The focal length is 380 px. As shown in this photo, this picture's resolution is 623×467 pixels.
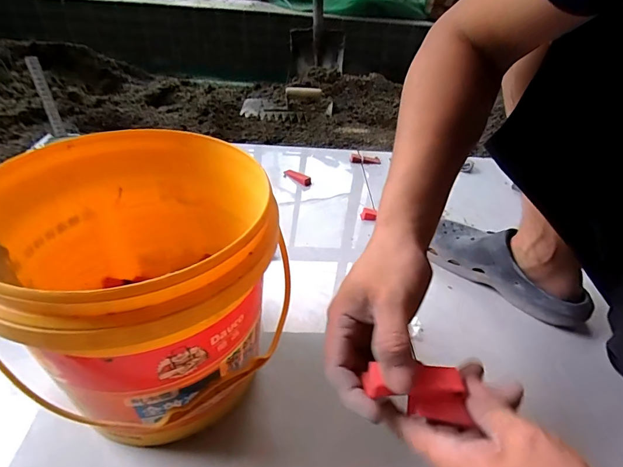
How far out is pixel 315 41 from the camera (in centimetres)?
148.7

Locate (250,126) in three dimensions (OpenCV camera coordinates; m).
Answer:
(-0.180, -0.318, 1.121)

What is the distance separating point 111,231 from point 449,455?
412 millimetres

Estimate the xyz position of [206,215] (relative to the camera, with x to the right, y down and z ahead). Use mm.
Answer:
(-130, -22, 468)

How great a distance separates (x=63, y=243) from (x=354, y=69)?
1536mm

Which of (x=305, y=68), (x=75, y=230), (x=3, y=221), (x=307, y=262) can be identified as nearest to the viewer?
(x=3, y=221)

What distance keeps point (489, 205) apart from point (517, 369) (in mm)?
476

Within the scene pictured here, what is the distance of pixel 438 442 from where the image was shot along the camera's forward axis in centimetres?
24.5

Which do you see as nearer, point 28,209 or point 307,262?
point 28,209

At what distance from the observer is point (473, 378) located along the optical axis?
0.28m

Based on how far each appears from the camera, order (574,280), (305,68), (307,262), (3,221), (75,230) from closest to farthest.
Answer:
1. (3,221)
2. (75,230)
3. (574,280)
4. (305,68)
5. (307,262)

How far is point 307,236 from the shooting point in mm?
2454

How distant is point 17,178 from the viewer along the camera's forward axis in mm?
341

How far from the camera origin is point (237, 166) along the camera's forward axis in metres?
0.39

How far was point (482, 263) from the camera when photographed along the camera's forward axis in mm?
580

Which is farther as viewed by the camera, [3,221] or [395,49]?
[395,49]

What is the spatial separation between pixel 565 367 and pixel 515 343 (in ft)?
0.21

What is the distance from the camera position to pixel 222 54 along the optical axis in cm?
156.4

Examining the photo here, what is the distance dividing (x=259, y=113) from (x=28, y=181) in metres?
0.89

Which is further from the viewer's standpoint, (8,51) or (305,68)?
(305,68)

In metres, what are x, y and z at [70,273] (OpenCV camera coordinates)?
(-0.269, 0.045, 0.421)

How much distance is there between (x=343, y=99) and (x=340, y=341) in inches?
42.86

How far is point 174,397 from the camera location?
0.33 m
